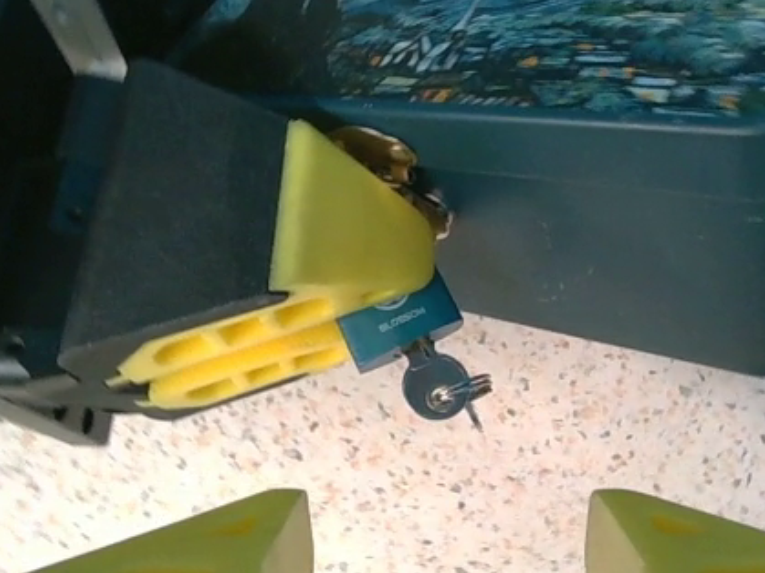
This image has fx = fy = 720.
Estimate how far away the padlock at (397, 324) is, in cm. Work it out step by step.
True size ≈ 2.4 cm
Opposite edges: (349, 347), (452, 299)
Size in pixels = √((452 − 349)² + (347 − 299)²) = 114 px
Distance = focal length × true size ÷ size in pixels = 720 × 2.4 ÷ 114 = 15.2 cm
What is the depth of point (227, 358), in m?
0.145
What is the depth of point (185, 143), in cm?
13.2
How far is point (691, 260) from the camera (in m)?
0.140
